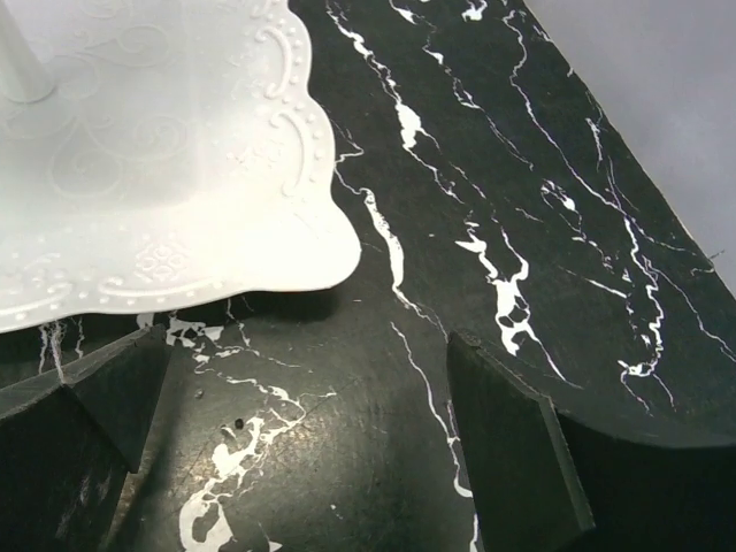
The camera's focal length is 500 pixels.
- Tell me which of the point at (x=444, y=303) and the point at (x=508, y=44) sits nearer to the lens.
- The closer one is the point at (x=444, y=303).
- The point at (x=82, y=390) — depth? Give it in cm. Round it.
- That's 9 cm.
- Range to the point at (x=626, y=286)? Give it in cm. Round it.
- Somewhere near 23 cm.
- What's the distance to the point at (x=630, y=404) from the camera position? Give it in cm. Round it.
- That's 20 cm.
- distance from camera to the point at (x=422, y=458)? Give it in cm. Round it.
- I'd estimate 18 cm.
